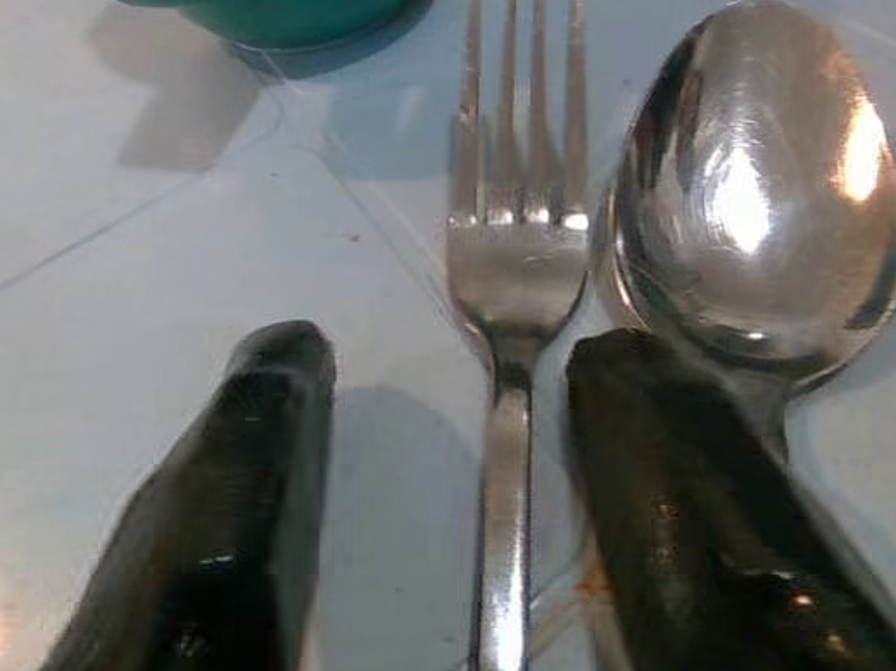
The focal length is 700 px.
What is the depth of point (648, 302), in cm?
10.5
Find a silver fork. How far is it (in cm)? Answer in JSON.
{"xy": [518, 232], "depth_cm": 11.8}
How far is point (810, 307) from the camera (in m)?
0.10
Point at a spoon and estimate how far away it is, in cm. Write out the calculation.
Location: (757, 213)
Opposite edges: (669, 340), (859, 75)
Size in the image = √((859 - 669)² + (340 - 75)²) = 326 px
Physical size ≈ 4.8 cm
Distance from the camera = focal length × physical size / size in the image = 700 × 4.8 / 326 = 10.3 cm
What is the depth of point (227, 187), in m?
0.14
